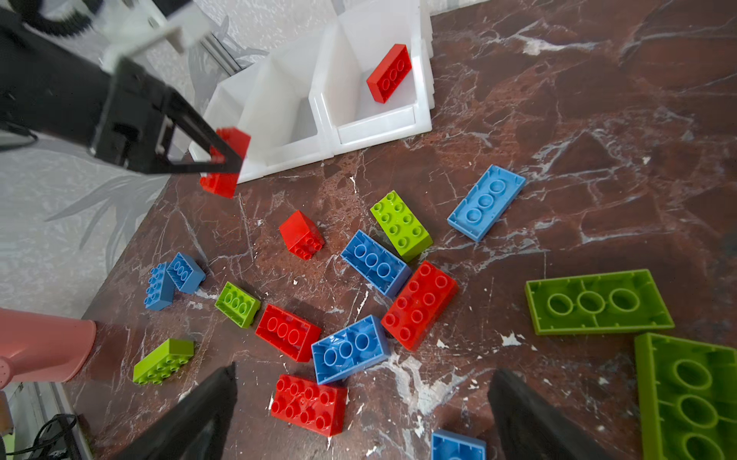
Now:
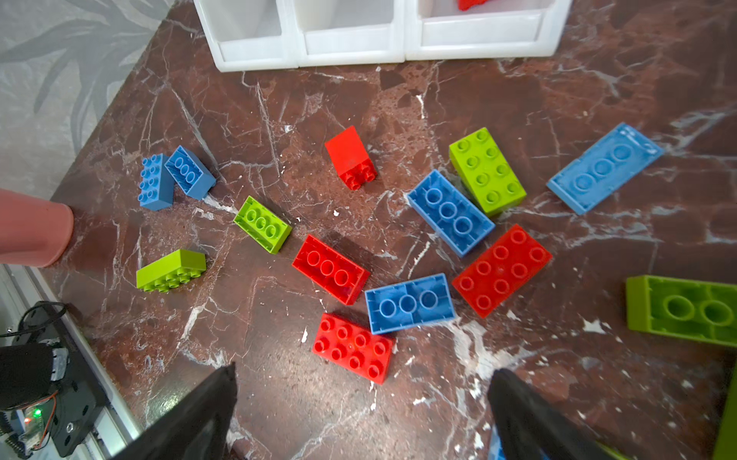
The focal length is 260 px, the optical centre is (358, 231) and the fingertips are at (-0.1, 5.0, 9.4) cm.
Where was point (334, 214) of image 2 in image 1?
[293, 283]
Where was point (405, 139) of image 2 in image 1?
[344, 211]
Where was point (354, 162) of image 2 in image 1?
[299, 237]
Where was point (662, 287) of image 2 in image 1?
[543, 289]
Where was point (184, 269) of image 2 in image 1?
[172, 356]
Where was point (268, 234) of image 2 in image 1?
[241, 310]
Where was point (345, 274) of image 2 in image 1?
[296, 333]
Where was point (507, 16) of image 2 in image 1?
[391, 113]
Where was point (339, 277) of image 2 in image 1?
[292, 337]
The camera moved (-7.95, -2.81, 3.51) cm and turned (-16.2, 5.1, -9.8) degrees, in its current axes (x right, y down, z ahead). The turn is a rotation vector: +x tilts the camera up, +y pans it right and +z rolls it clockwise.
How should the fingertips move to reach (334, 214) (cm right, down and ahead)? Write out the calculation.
Same point in image 1: (293, 283)
Lens distortion: small
Without the rotation = (293, 283) rotated by (16.2, -5.1, 9.8) degrees = (267, 195)
Parallax in x = 267 - 334 = -67 px
Pixels from centre = 267 - 358 = -91 px
Depth = (focal length · move right - pixels from centre · move ahead) / parallax = (260 · (-7.95) - (-91) · 3.51) / (-67) = (-2067 - (-319.41)) / (-67) = -1747.59 / (-67) = 26.1 cm
Right of the camera = (x - centre x) · depth / focal length = (334 - 358) · 26.1 / 260 = -2.4 cm
Down from the camera = (y - centre y) · depth / focal length = (214 - 231) · 26.1 / 260 = -1.7 cm
Offset = (right, down, depth) - fingertips = (-2.4, -1.7, 26.1) - (-0.1, 5.0, 9.4) = (-2.3, -6.7, 16.7) cm
If I closed now, would that point be between the fingertips? no
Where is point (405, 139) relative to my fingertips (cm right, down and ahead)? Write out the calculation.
Same point in image 1: (344, 211)
Lens distortion: small
Without the rotation = (344, 211) rotated by (16.2, -5.1, 9.8) degrees = (329, 129)
Parallax in x = 329 - 405 = -76 px
Pixels from centre = 329 - 358 = -29 px
Depth = (focal length · move right - pixels from centre · move ahead) / parallax = (260 · (-7.95) - (-29) · 3.51) / (-76) = (-2067 - (-101.79)) / (-76) = -1965.21 / (-76) = 25.9 cm
Right of the camera ≈ 4.7 cm
Down from the camera ≈ -8.6 cm
Offset = (right, down, depth) - fingertips = (4.7, -8.6, 25.9) - (-0.1, 5.0, 9.4) = (4.8, -13.6, 16.5) cm
If I closed now, would that point be between the fingertips? no
